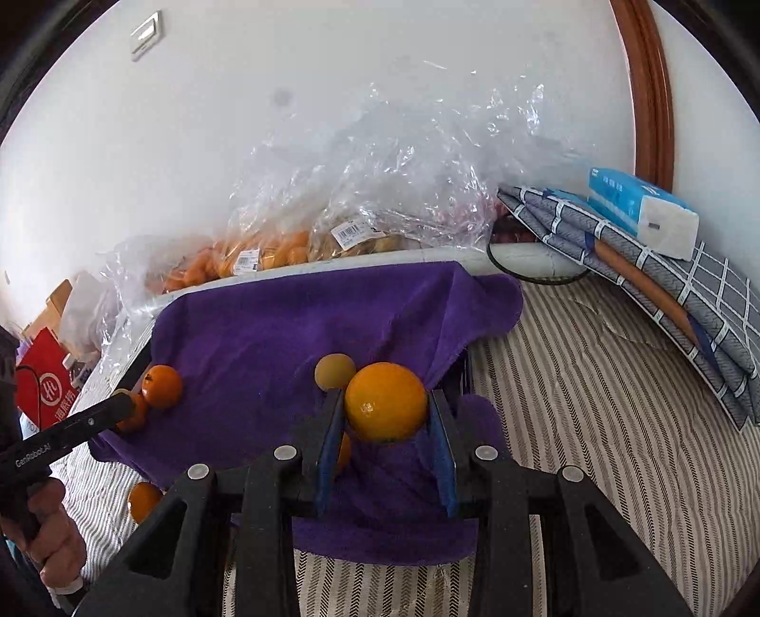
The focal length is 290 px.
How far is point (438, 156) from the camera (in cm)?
25.0
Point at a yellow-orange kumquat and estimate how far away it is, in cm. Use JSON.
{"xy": [386, 400], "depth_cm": 10.2}
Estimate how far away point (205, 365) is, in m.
0.24
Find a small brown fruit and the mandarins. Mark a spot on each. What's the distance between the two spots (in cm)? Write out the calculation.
Small brown fruit: at (334, 371), depth ~ 18.4 cm
Mandarins: at (161, 385), depth ~ 19.5 cm
Offset in the image plane ~ 16.3 cm
Depth offset = 19.5 - 18.4 = 1.1 cm
Straight-line distance = sqrt(offset in the image plane**2 + depth offset**2) = sqrt(16.3**2 + 1.1**2) = 16.3 cm
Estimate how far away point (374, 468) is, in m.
0.14
